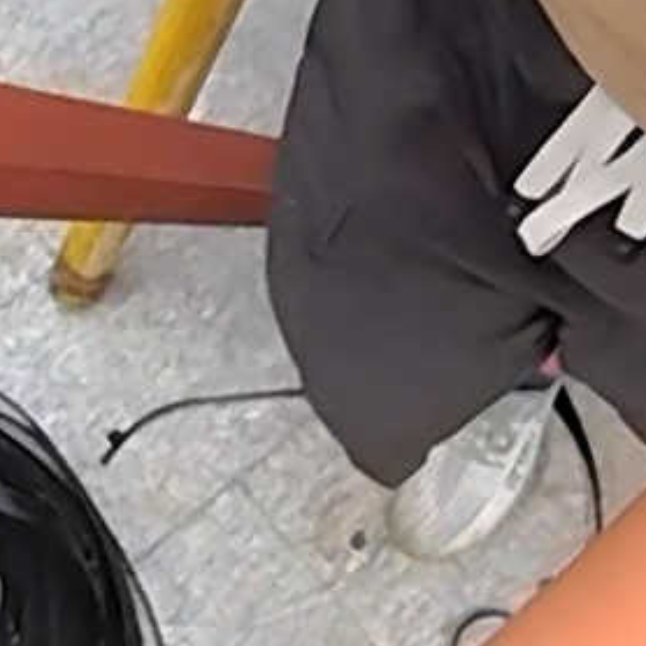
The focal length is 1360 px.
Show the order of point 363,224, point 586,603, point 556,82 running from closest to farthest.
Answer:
point 586,603 → point 556,82 → point 363,224

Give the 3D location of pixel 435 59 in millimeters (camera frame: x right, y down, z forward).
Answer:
(47, -111, 568)

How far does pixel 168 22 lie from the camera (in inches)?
42.50

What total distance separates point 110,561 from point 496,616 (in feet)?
1.218

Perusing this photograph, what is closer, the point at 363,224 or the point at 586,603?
the point at 586,603

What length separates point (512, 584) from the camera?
1318 mm

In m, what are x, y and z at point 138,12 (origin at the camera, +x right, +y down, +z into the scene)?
(-0.204, -0.342, 1.476)

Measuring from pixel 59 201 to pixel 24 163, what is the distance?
4.3 cm

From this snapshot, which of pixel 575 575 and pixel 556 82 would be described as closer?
pixel 575 575

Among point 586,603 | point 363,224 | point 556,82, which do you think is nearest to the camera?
point 586,603

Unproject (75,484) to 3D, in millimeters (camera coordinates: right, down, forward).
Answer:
(-240, 156, 1316)

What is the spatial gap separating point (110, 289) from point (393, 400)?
64.4 centimetres

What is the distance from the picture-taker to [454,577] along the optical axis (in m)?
1.315

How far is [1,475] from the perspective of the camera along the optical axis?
123.7 centimetres

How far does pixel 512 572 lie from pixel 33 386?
50.6 centimetres

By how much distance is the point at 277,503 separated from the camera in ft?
4.377

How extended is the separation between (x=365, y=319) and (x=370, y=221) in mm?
134

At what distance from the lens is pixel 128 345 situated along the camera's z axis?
1.374 metres

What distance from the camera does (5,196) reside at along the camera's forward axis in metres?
0.717

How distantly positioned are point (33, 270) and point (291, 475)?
342 mm

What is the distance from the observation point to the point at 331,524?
132.5 cm

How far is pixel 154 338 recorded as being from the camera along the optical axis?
1378mm
